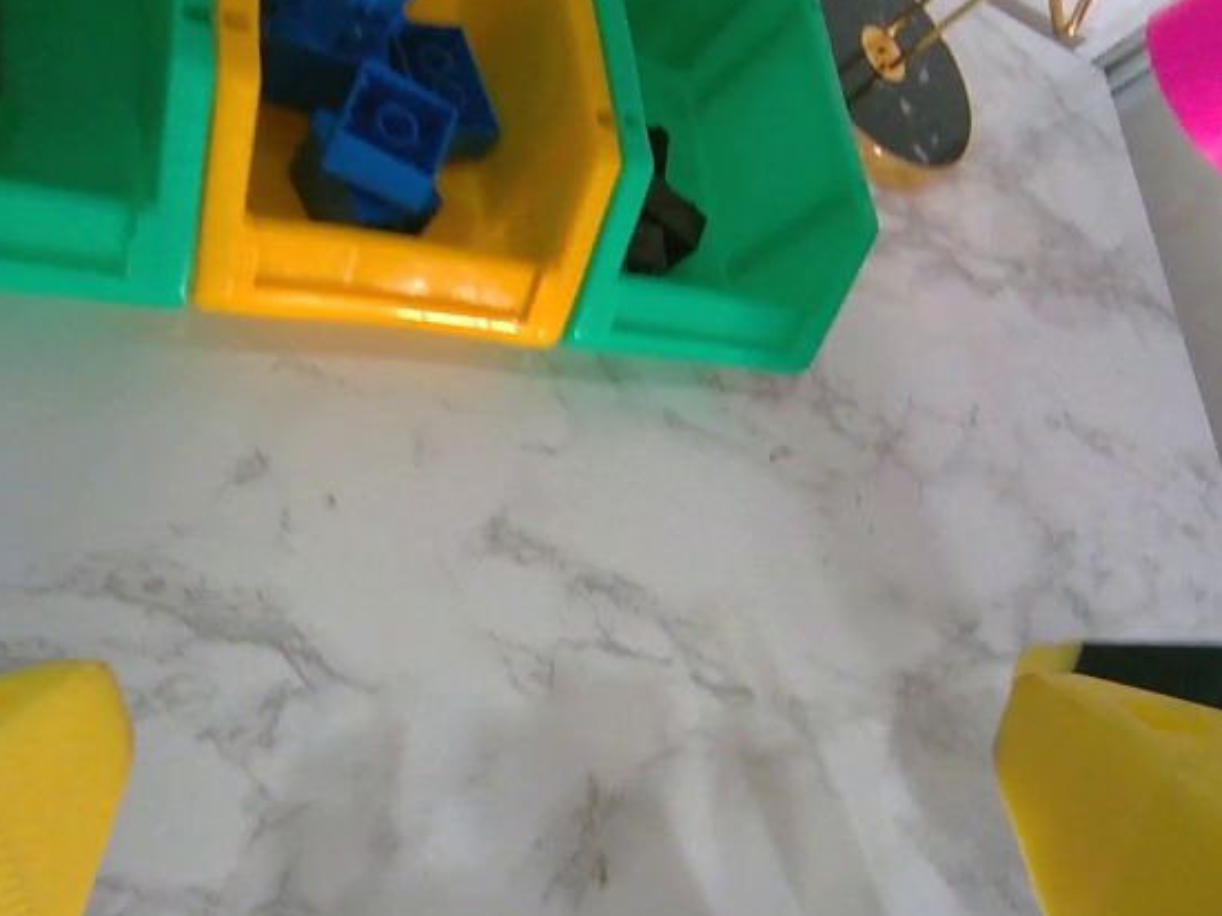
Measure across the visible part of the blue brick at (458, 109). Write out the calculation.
Physical size ≈ 5.2 cm
Edges: (417, 25), (482, 156)
Apparent size = √((482 − 417)² + (156 − 25)²) = 146 px
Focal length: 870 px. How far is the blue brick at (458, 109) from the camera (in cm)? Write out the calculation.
Distance from the camera = focal length × physical size / apparent size = 870 × 5.2 / 146 = 31.0 cm
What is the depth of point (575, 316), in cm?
30.0
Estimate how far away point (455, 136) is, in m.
0.320
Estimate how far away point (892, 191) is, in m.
0.493
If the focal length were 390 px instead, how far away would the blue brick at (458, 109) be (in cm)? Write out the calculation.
Distance from the camera = focal length × physical size / apparent size = 390 × 5.2 / 146 = 13.9 cm
